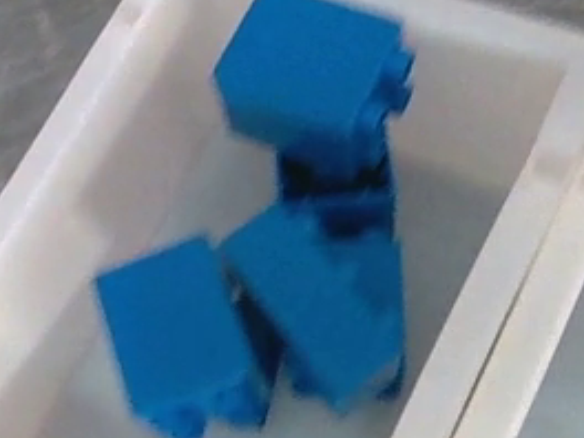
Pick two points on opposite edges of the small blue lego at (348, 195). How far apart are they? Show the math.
Actual span ≈ 3.1 cm
Edge pixels: (279, 195), (394, 195)
Span in pixels = 394 − 279 = 115 px
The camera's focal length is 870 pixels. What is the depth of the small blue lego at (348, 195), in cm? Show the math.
Distance from the camera = focal length × actual span / span in pixels = 870 × 3.1 / 115 = 23.5 cm
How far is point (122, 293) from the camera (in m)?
0.215
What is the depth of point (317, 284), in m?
0.205
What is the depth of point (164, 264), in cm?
21.5
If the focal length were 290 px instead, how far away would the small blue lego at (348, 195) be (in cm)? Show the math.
Distance from the camera = focal length × actual span / span in pixels = 290 × 3.1 / 115 = 7.8 cm
